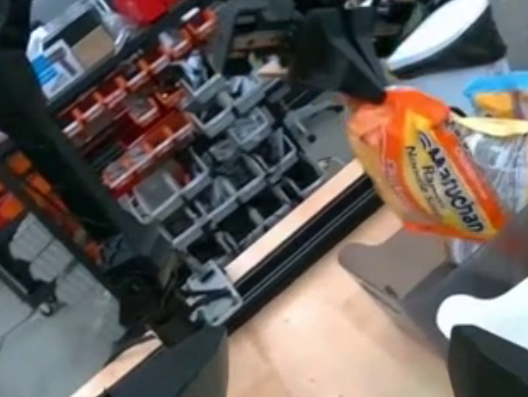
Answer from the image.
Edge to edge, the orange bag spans 7.6 centimetres.
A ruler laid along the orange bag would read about 11.5 centimetres.
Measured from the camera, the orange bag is 38.9 centimetres away.
